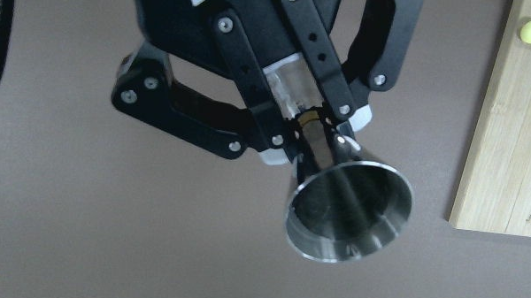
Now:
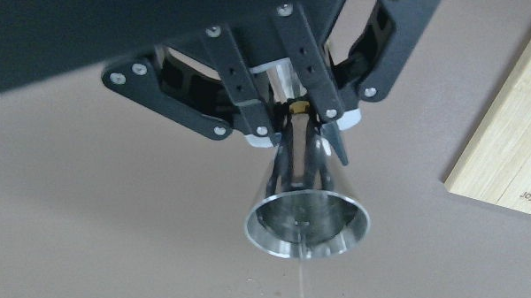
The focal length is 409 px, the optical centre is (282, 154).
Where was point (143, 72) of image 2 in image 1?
[155, 85]
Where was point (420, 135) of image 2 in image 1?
[414, 175]
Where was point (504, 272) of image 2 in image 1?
out of view
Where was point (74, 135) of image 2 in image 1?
[58, 234]
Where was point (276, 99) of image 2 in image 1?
[283, 115]
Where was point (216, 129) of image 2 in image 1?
[231, 145]
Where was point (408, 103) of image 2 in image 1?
[395, 144]
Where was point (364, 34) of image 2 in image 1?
[360, 32]
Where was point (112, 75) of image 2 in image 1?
[123, 94]
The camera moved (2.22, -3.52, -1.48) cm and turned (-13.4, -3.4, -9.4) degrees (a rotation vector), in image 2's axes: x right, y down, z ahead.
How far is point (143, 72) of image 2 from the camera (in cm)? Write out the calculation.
Same point in image 1: (155, 85)
Lens distortion: small
With the camera's turn undone = (155, 85) rotated by (13.4, 3.4, 9.4) degrees = (194, -37)
Shift in y = -37 - 72 = -109 px
Pixels from centre = -37 - 154 = -191 px
Depth = (focal length · move down - pixels from centre · move ahead) / shift = (409 · (-3.52) - (-191) · (-1.48)) / (-109) = (-1439.68 - 282.68) / (-109) = -1722.36 / (-109) = 15.8 cm
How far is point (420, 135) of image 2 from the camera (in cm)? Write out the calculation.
Same point in image 1: (414, 175)
Lens distortion: small
With the camera's turn undone = (414, 175) rotated by (13.4, 3.4, 9.4) degrees = (445, 103)
Shift in y = 103 - 135 = -32 px
Pixels from centre = 103 - 154 = -51 px
Depth = (focal length · move down - pixels from centre · move ahead) / shift = (409 · (-3.52) - (-51) · (-1.48)) / (-32) = (-1439.68 - 75.48) / (-32) = -1515.16 / (-32) = 47.3 cm
